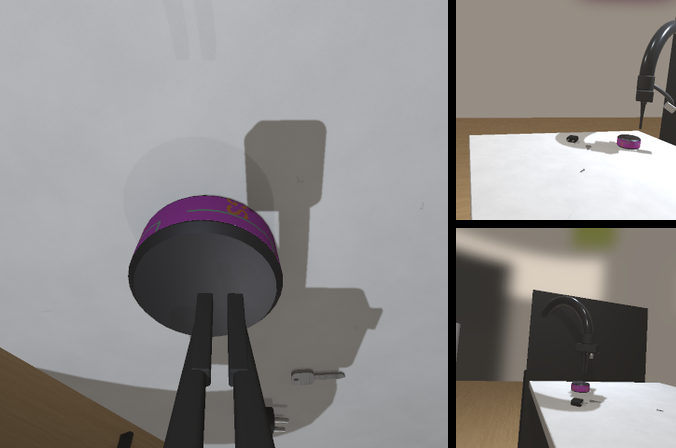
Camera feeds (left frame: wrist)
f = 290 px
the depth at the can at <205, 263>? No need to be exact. approximately 147 mm
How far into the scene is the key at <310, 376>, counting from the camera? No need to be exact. approximately 255 mm
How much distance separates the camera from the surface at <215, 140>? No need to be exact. approximately 149 mm
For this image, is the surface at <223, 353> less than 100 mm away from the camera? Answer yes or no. no
